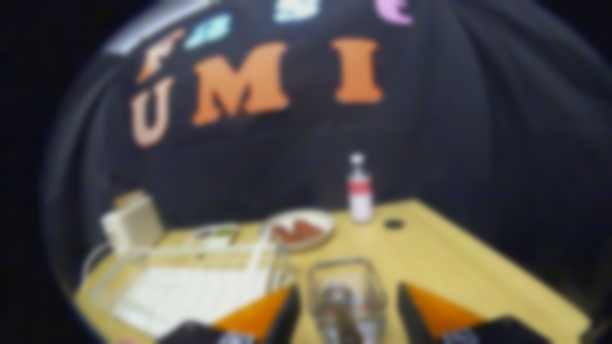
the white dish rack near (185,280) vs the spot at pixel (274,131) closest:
The white dish rack near (185,280)
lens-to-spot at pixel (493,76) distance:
48 cm
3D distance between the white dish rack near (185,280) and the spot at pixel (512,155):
102 cm
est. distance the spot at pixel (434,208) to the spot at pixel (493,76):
67 cm
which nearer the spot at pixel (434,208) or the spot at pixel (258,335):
The spot at pixel (258,335)
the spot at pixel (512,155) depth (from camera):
47 cm
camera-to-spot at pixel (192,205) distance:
73 cm
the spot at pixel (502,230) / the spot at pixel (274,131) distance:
92 cm
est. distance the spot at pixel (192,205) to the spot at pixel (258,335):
78 cm
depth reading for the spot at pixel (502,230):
51 cm
